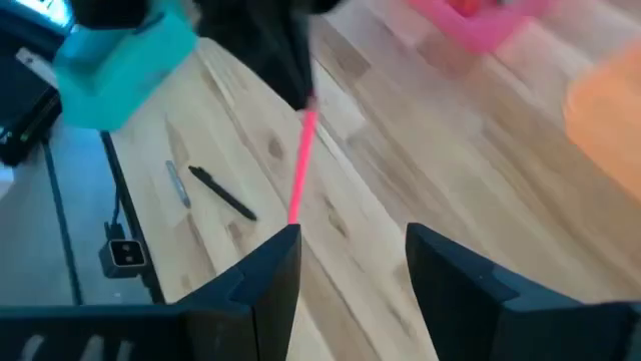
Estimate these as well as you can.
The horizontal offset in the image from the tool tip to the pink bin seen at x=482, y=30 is 0.15 metres to the right.
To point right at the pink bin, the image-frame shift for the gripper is up.
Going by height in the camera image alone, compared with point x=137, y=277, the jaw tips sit higher.
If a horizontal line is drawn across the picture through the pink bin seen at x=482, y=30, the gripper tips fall below it.
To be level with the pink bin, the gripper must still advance 0.27 metres.
